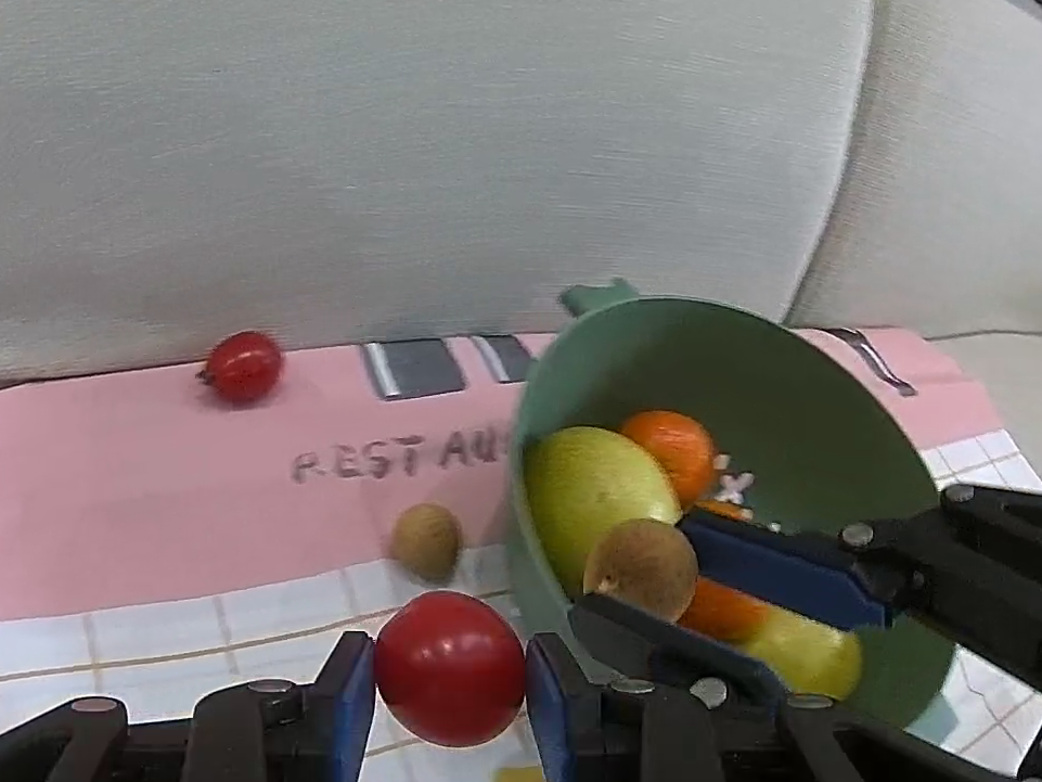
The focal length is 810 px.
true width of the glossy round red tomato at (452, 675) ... 27 millimetres
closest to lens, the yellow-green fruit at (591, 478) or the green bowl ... the yellow-green fruit
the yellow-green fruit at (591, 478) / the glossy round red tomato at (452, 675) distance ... 150 millimetres
